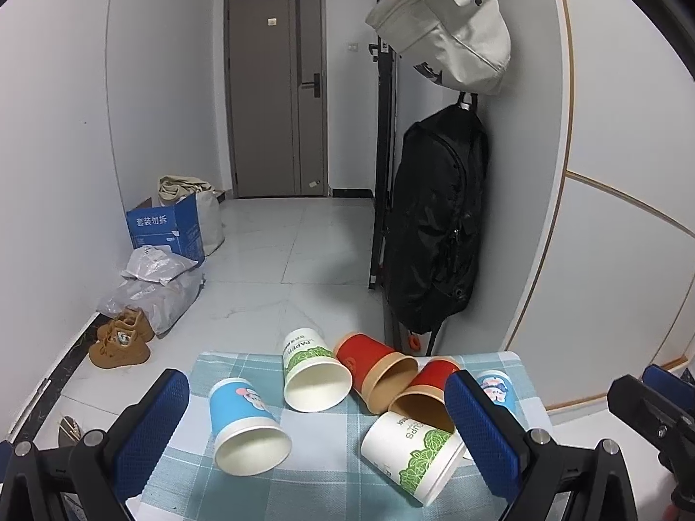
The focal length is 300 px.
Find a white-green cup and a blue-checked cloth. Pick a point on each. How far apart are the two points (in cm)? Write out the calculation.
White-green cup: pixel (313, 372), depth ≈ 30.7 cm
Blue-checked cloth: pixel (316, 508), depth ≈ 21.3 cm
Gap in the image plane ≈ 10.6 cm
Depth gap = 30.7 − 21.3 = 9.4 cm
Distance = √(gap in the image plane² + depth gap²) = √(10.6² + 9.4²) = 14.2 cm
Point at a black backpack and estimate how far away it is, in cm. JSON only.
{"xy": [437, 231], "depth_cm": 48.8}
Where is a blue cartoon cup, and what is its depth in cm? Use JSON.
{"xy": [245, 428], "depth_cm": 21.7}
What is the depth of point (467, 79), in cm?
33.0
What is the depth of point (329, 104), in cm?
205.9
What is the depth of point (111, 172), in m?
1.015
